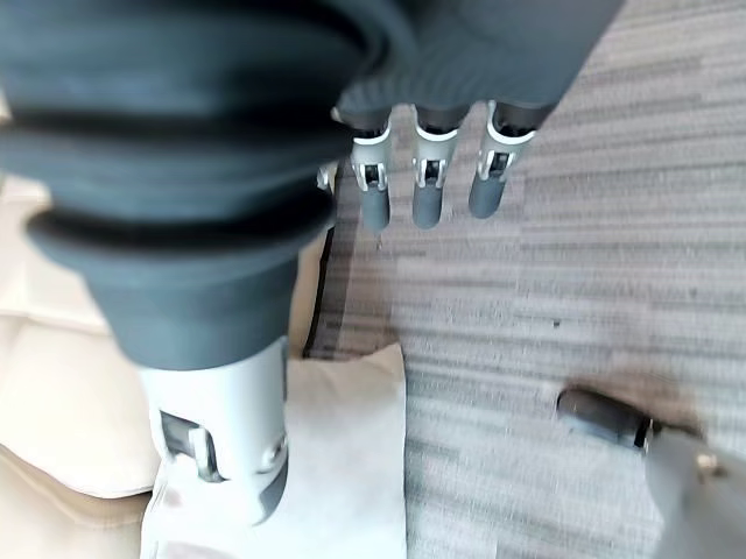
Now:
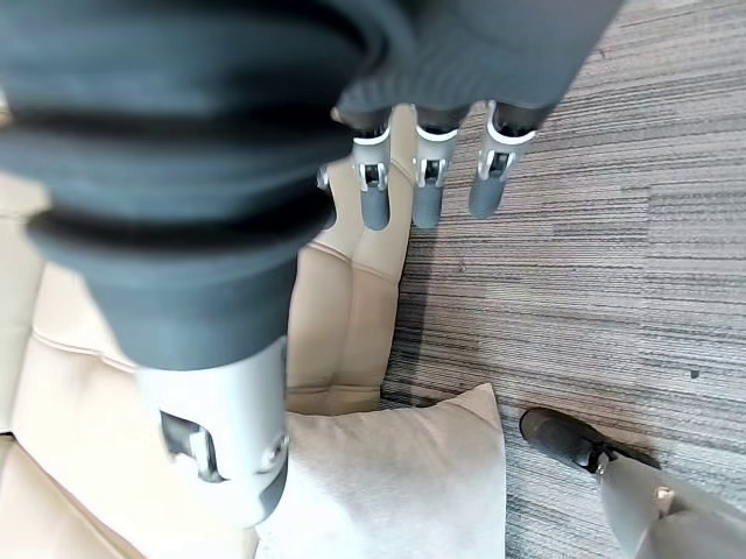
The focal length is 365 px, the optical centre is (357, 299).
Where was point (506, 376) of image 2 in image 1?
[412, 337]
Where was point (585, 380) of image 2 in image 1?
[473, 335]
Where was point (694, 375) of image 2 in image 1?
[556, 326]
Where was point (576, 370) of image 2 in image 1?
[466, 327]
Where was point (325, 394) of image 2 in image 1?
hidden
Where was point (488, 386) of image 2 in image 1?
[397, 345]
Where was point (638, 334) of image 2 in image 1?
[514, 295]
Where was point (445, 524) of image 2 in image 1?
[335, 446]
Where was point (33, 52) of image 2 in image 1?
on the gripper
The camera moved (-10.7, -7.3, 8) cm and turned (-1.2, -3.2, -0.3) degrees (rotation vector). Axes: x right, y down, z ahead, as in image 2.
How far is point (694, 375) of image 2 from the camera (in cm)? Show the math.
Same point in image 1: (556, 326)
Lens distortion: small
With the camera's turn undone = (556, 326) rotated by (1.2, 3.2, 0.3) degrees = (583, 320)
Parallax in x = 583 - 694 = -111 px
Pixels from centre = 583 - 357 = 226 px
Depth = (focal length * move right - pixels from centre * move ahead) / parallax = (365 * (-10.7) - 226 * 8) / (-111) = (-3905.5 - 1808) / (-111) = -5713.5 / (-111) = 51.5 cm
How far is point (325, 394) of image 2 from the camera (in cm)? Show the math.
Same point in image 1: hidden, so can't triangulate
Estimated depth ~ 50.1 cm
